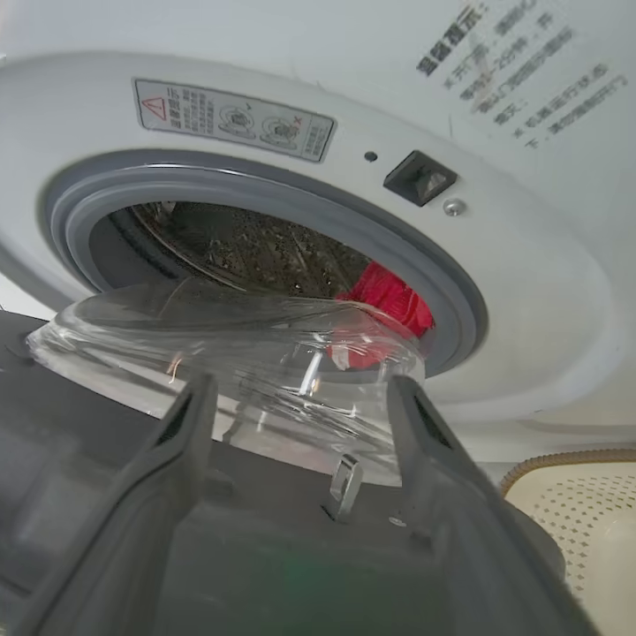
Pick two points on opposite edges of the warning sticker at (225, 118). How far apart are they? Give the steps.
Physical size ≈ 7.9 cm
Opposite edges: (136, 100), (330, 140)
Apparent size = sqrt((330 - 136)^2 + (140 - 100)^2) = 198 px
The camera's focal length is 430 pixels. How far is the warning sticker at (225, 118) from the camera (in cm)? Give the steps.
Distance = focal length * physical size / apparent size = 430 * 7.9 / 198 = 17.2 cm
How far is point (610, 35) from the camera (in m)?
0.10
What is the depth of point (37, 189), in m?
0.25
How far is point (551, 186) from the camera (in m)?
0.14
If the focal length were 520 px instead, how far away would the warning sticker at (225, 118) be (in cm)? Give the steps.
Distance = focal length * physical size / apparent size = 520 * 7.9 / 198 = 20.7 cm
